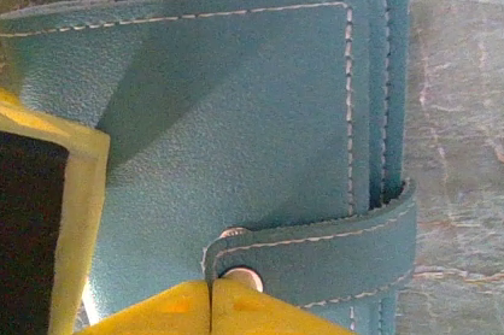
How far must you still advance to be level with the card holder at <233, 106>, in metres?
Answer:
About 0.012 metres.
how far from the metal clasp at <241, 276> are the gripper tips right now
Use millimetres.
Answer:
About 8 millimetres.
